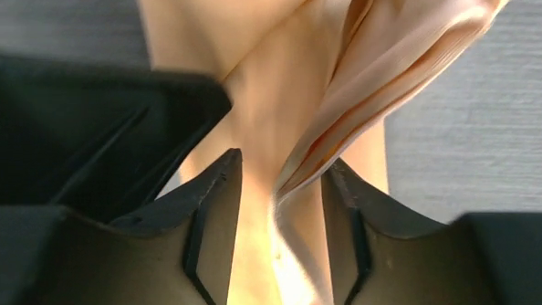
the napkin near (268, 9) distance along gripper axis: 3.5 cm
